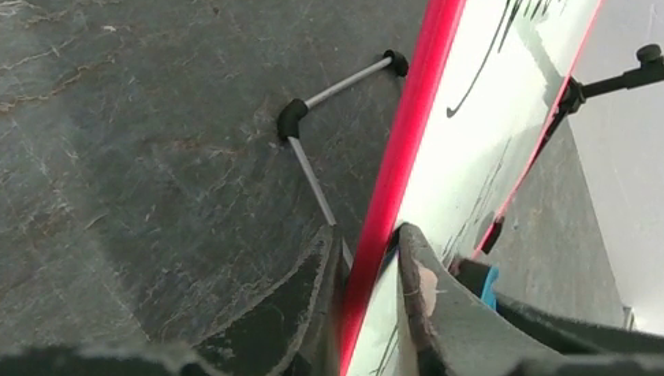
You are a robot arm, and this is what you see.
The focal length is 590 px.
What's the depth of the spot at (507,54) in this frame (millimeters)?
Roughly 166 mm
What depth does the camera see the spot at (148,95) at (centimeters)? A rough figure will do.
Roughly 26 cm
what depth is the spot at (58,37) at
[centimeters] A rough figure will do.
Roughly 23 cm
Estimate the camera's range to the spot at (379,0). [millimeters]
Roughly 432 mm
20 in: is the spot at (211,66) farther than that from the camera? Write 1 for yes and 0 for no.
0
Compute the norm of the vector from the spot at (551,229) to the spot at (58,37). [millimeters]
Roughly 566 mm
